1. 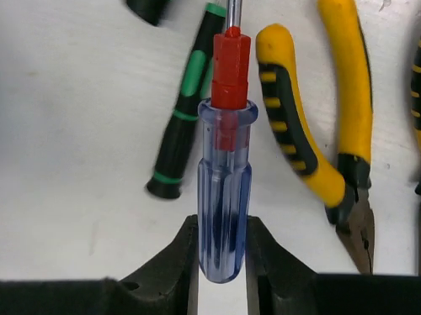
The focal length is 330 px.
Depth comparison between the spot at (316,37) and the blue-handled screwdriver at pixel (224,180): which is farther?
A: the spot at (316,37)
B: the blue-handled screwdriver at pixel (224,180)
A: the spot at (316,37)
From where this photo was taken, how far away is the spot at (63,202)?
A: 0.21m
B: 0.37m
A: 0.21m
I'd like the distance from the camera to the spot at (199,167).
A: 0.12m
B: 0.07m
A: 0.12m
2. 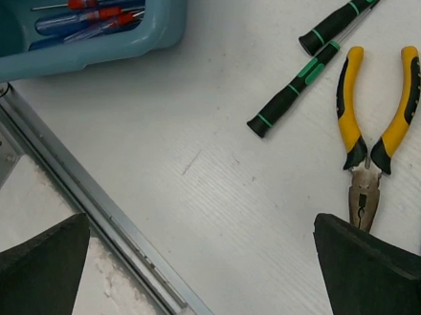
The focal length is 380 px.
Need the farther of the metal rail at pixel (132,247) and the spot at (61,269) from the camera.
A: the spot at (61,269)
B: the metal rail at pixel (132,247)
B: the metal rail at pixel (132,247)
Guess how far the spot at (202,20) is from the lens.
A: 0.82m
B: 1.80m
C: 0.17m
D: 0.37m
D: 0.37m
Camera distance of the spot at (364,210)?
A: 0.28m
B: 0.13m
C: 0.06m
A: 0.28m
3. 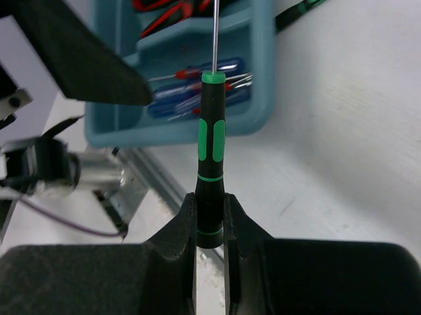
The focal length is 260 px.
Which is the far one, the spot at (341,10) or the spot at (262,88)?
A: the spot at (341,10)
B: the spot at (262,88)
A: the spot at (341,10)
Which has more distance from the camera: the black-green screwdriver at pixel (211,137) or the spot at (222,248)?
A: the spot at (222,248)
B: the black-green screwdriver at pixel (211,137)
A: the spot at (222,248)
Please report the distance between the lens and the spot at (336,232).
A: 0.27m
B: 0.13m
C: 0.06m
A: 0.27m
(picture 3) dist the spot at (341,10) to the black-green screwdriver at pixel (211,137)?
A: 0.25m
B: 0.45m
A: 0.25m
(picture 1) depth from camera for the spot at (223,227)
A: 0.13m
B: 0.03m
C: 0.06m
A: 0.13m
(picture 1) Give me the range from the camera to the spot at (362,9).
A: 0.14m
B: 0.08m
A: 0.14m
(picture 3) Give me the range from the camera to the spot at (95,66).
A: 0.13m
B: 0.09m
A: 0.13m
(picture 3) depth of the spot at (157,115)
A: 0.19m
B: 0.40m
B: 0.40m
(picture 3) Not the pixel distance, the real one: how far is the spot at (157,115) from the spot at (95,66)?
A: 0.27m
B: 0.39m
A: 0.27m
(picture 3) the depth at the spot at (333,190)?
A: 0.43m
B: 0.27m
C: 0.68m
B: 0.27m
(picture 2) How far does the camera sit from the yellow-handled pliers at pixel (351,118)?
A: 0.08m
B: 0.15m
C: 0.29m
C: 0.29m
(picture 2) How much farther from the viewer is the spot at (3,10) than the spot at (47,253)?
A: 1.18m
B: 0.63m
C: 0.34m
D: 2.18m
C: 0.34m
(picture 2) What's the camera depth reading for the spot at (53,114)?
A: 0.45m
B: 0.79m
A: 0.45m
